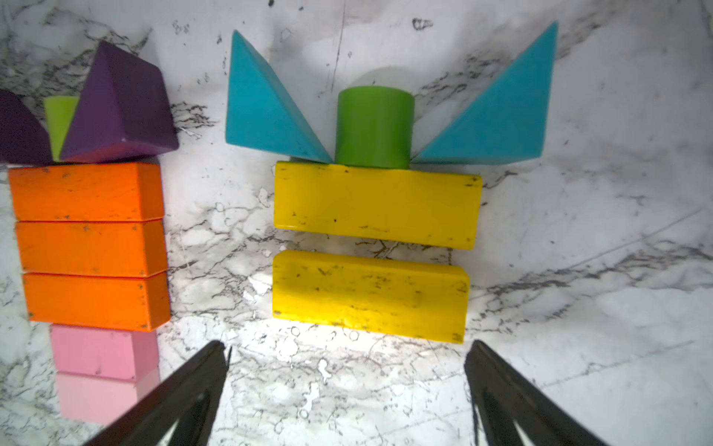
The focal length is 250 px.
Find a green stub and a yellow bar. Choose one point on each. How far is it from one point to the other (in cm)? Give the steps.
Green stub: at (374, 128), depth: about 10.4 cm
Yellow bar: at (377, 204), depth: about 10.9 cm
Gap across the image: about 2.9 cm
Depth gap = 10.9 - 10.4 = 0.5 cm
Distance = sqrt(gap across the image^2 + depth gap^2) = sqrt(2.9^2 + 0.5^2) = 2.9 cm
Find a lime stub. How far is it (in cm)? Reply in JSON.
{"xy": [60, 115], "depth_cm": 12.7}
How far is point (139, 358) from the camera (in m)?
0.148
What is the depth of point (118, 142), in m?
0.113
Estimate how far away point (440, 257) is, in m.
0.122
